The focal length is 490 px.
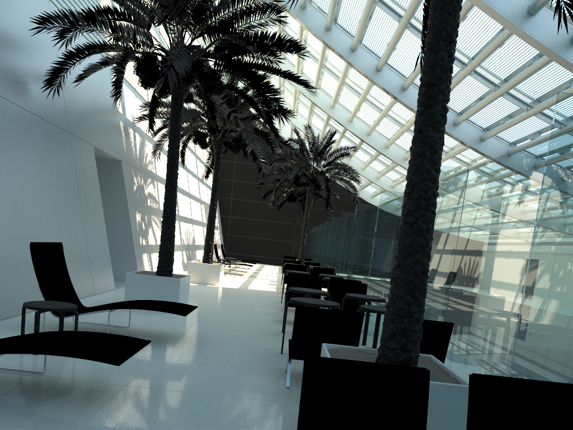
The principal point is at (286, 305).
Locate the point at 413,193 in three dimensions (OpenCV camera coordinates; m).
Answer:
(0.97, -0.86, 3.73)

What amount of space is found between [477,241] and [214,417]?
11.5 feet

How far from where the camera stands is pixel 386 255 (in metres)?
8.94

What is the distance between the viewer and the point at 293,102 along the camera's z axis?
78.8ft

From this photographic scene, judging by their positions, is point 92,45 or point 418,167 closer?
point 418,167

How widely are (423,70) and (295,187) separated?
2793 centimetres

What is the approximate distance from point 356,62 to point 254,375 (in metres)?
12.5

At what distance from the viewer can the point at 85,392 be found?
4.29m

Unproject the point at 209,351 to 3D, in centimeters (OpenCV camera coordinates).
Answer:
(-100, 60, 632)

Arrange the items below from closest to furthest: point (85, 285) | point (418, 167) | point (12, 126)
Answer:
1. point (418, 167)
2. point (12, 126)
3. point (85, 285)

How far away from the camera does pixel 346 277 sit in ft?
48.1

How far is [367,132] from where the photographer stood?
810 inches

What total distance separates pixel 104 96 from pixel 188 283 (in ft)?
19.3

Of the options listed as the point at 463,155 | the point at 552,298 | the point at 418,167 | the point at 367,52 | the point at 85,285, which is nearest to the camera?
the point at 552,298

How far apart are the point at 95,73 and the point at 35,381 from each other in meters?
9.83

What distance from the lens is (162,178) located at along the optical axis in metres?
17.5

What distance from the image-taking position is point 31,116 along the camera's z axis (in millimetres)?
8272

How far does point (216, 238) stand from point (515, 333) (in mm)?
27107

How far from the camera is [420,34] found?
1182 centimetres

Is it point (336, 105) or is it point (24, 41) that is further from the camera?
point (336, 105)

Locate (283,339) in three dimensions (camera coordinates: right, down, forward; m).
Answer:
(-0.04, 0.45, 6.64)

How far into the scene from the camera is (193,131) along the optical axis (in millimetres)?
15328

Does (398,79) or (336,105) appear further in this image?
(336,105)
